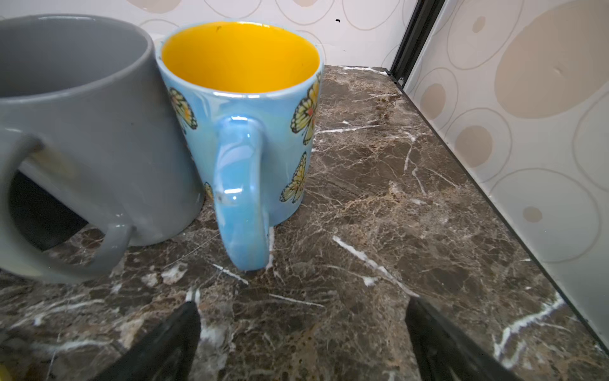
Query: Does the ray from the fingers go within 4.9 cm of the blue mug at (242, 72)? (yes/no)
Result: No
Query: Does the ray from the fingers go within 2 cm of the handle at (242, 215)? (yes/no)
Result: No
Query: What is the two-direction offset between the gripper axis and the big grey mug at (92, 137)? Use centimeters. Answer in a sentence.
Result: It's 8.9 cm left and 6.5 cm up in the gripper's frame.
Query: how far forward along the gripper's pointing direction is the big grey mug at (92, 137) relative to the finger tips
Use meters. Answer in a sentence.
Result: Only counting the approach direction, the big grey mug at (92, 137) is forward of the fingertip plane by 0.030 m.
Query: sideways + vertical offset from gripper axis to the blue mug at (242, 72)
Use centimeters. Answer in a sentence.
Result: It's 4.0 cm left and 8.8 cm up in the gripper's frame.
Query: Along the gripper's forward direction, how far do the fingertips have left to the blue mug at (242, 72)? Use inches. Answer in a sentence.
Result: Projected onto the approach axis, the distance from the fingertips to the blue mug at (242, 72) comes to 4.0 in.
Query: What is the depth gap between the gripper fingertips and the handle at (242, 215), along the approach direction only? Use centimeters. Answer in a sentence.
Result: Along where the gripper points, the separation between its tips and the handle at (242, 215) is 0.9 cm.
